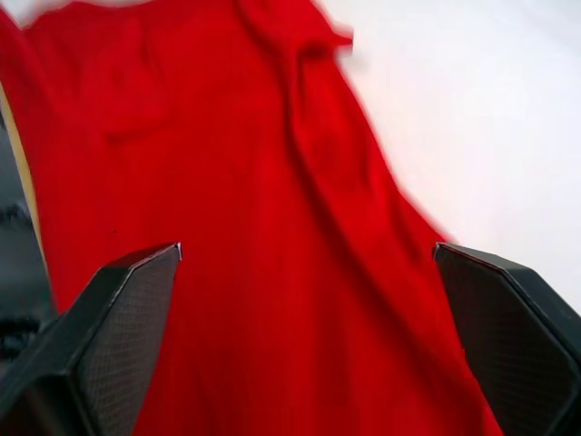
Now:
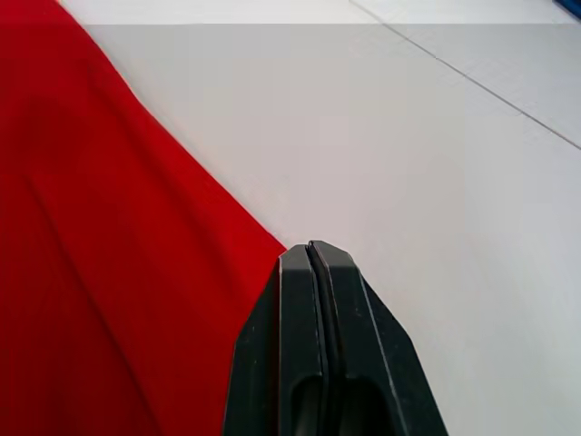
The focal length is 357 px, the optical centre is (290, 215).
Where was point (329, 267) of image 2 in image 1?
on the gripper
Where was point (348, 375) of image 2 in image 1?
on the gripper
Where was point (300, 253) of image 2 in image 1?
on the gripper
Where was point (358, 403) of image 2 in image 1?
on the gripper
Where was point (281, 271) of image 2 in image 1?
on the gripper
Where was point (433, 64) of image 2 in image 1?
out of view
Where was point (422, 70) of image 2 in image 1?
out of view
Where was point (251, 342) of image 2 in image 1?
on the gripper
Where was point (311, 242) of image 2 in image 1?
on the gripper
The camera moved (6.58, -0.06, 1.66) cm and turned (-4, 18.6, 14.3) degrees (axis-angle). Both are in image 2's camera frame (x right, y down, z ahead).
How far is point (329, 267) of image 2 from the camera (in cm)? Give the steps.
Match in image 1: it moves with the camera, so can't triangulate
Depth by eye ≈ 7.1 cm
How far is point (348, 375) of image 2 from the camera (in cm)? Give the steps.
Match in image 1: it moves with the camera, so can't triangulate
Depth by eye ≈ 5.4 cm
